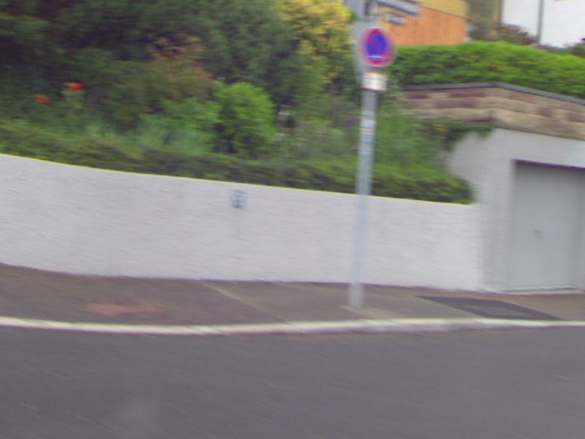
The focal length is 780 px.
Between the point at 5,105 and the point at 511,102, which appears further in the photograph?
the point at 511,102

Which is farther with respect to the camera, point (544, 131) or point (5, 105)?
point (544, 131)

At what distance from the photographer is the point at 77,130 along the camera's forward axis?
918 cm

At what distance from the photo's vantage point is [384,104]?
1154 centimetres

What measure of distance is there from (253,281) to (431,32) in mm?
11858

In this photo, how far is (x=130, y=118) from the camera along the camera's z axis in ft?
33.4

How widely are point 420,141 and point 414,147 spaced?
1.14 ft

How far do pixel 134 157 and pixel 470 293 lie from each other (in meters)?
5.52

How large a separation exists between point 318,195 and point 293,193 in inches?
15.2

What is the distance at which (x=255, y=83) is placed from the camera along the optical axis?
11.1 meters

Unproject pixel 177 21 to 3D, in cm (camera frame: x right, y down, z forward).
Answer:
(-137, -226, 918)

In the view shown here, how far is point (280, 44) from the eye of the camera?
449 inches

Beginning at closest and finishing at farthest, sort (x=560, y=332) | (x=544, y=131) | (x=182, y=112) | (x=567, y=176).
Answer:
(x=560, y=332) → (x=182, y=112) → (x=544, y=131) → (x=567, y=176)

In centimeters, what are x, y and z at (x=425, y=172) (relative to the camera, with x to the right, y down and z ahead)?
(198, -69, 1164)

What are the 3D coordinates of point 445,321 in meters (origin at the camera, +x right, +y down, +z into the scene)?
(1.65, 1.05, 8.55)

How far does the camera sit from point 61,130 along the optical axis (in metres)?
9.07

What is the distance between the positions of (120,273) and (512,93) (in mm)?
6812

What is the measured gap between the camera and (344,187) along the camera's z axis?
10.6 metres

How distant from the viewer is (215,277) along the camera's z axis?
29.9 ft

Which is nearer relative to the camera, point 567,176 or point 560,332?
point 560,332

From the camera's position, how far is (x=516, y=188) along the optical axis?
12659 millimetres

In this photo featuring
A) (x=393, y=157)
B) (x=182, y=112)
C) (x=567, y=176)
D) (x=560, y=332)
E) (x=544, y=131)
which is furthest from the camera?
(x=567, y=176)

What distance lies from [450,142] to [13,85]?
664 cm
